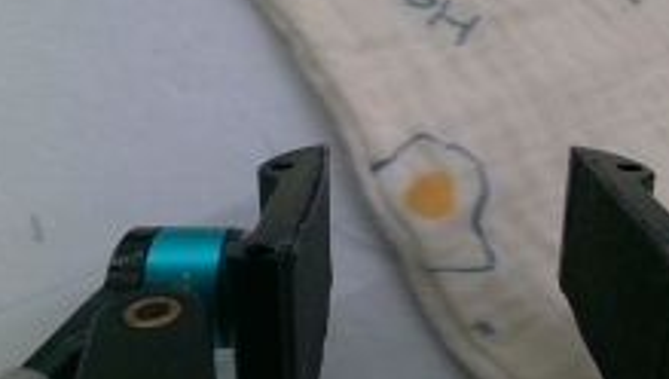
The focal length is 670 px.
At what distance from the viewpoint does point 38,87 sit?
0.134 meters

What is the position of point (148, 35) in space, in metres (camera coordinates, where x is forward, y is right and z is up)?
(0.142, -0.039, 0.033)

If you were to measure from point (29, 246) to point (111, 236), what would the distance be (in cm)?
1.3

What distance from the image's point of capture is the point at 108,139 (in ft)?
0.421

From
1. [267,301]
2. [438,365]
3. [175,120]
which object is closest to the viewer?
[267,301]

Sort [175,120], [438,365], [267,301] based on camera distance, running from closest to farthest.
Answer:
[267,301], [438,365], [175,120]

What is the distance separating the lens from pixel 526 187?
0.128m

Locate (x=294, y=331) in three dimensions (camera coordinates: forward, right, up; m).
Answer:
(0.072, -0.004, -0.015)

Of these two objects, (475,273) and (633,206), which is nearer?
(633,206)

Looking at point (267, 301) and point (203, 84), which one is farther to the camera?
point (203, 84)

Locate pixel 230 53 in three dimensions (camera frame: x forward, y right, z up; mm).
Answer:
(141, -22, 29)

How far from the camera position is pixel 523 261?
0.120 meters

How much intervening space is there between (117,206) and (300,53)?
0.163ft

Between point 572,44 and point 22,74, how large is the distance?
118 mm

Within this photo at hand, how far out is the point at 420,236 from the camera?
0.121 meters

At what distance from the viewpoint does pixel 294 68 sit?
140 millimetres

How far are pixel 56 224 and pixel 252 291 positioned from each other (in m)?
0.062

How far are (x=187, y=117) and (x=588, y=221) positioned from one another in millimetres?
79

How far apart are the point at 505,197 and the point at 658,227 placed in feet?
0.176

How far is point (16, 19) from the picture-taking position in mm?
142

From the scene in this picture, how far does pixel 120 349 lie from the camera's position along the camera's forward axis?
2.48 inches

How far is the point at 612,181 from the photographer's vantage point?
0.085 meters
